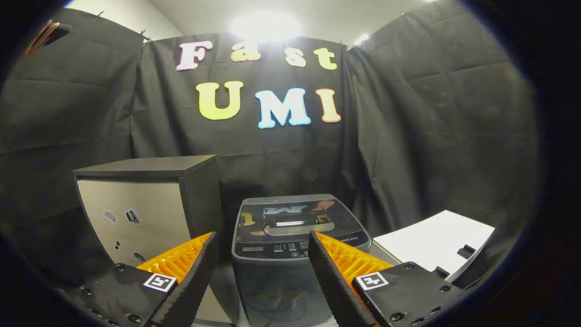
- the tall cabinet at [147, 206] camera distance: 363 millimeters.
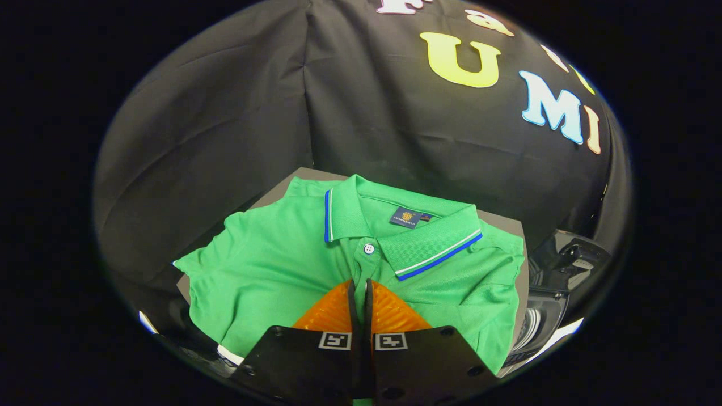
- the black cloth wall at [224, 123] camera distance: 430 millimeters.
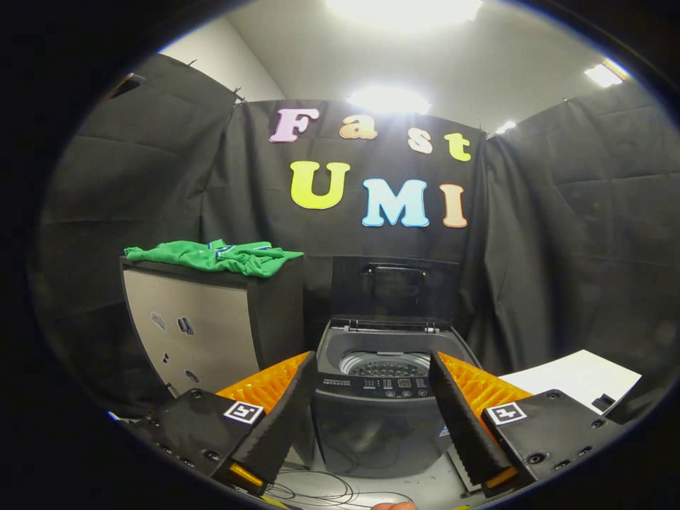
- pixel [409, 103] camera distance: 1649 millimeters.
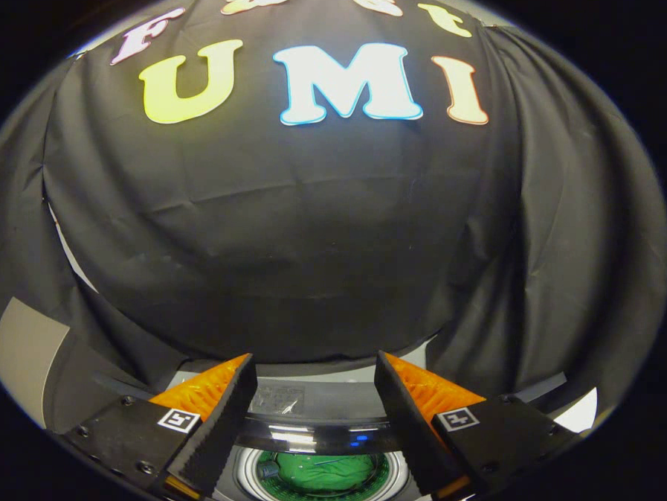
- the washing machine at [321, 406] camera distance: 270 millimeters.
